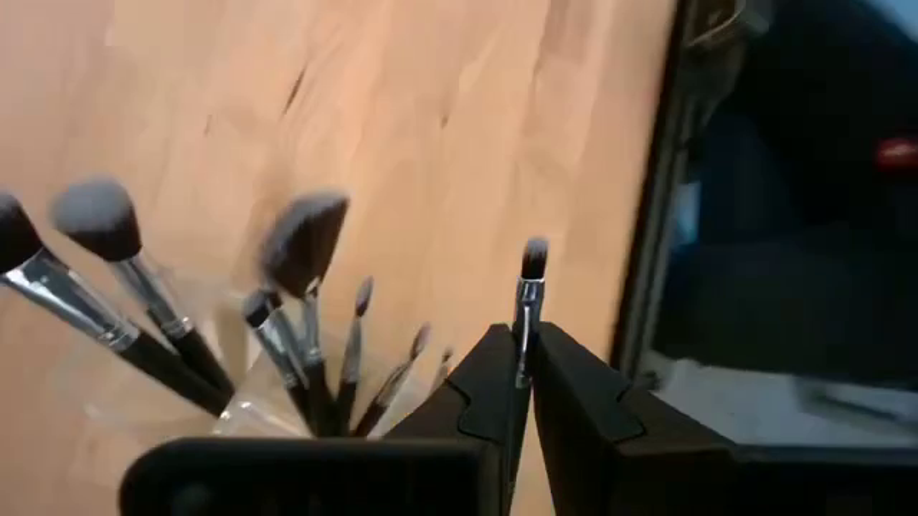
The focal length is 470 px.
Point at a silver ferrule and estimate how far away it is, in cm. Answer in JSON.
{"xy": [43, 278], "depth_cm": 14.0}
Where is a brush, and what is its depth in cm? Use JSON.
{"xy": [383, 399], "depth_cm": 27.1}
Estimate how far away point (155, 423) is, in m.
0.239
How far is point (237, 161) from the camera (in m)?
0.258
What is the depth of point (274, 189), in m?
0.263
